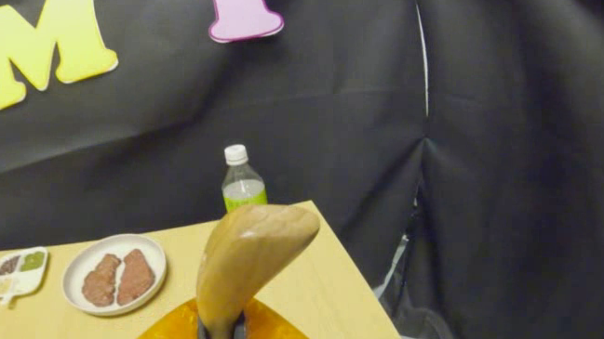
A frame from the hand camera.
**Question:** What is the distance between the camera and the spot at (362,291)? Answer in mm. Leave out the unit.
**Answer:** 405

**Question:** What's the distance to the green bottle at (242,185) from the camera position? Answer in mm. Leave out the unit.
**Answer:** 405

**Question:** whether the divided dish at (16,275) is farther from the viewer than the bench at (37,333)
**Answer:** Yes

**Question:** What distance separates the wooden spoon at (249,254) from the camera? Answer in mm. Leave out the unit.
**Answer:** 91

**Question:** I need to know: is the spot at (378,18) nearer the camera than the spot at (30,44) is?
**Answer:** No

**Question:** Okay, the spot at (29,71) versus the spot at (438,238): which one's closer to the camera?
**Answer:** spot at (29,71)

